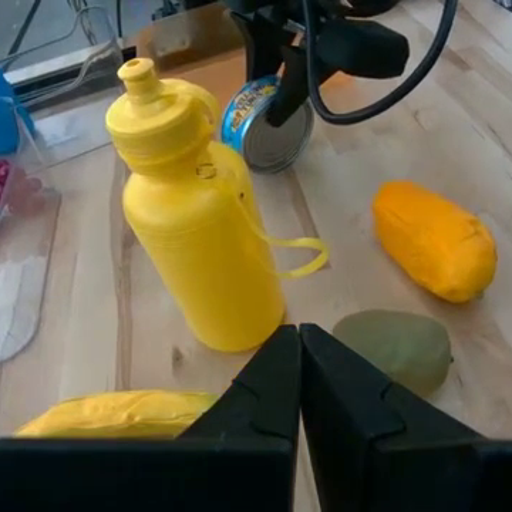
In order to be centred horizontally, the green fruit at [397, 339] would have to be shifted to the left.
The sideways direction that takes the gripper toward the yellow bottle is left.
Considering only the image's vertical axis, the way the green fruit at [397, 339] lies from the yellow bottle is down.
